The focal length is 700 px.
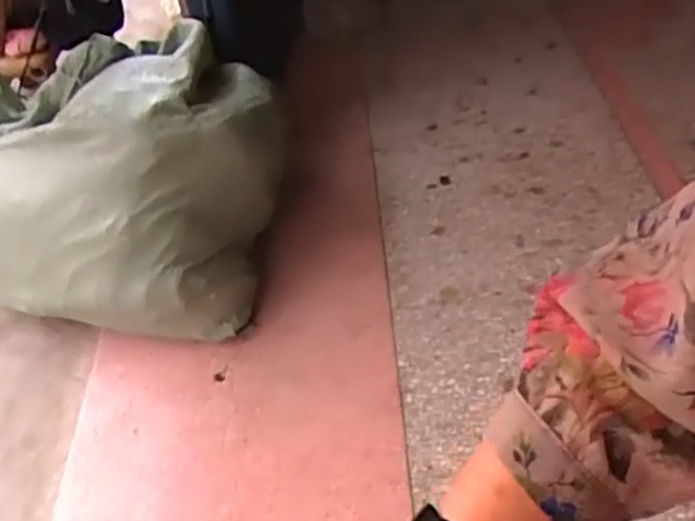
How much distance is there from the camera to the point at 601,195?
1.403m

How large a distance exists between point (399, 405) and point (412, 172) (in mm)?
624

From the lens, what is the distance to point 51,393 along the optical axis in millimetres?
1183

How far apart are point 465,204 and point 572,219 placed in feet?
0.689

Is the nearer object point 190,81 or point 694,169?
point 190,81

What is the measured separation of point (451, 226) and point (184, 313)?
1.776ft

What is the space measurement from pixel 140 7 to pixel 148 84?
1.248 m

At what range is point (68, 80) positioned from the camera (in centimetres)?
114.9

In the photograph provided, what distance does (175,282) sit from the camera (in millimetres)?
1091

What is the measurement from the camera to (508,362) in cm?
111.1

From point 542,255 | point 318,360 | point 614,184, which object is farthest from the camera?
point 614,184

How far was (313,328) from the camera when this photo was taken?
1196 mm

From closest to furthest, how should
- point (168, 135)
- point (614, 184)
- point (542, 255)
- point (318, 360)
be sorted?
point (168, 135)
point (318, 360)
point (542, 255)
point (614, 184)

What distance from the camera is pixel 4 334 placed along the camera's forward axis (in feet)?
4.277

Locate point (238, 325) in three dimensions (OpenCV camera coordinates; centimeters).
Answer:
(-18.0, 10.8, 116.6)

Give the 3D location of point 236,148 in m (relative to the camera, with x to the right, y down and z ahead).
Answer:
(-0.175, -0.178, 1.109)

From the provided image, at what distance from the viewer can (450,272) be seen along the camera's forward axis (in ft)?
4.219

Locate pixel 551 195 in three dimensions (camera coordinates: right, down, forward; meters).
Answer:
(0.418, -0.133, 1.417)

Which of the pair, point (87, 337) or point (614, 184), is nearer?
point (87, 337)

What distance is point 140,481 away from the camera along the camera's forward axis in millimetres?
1025

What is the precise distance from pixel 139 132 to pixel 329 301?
16.65 inches

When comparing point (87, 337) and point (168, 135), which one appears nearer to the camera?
point (168, 135)

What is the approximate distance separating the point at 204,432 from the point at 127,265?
0.942ft
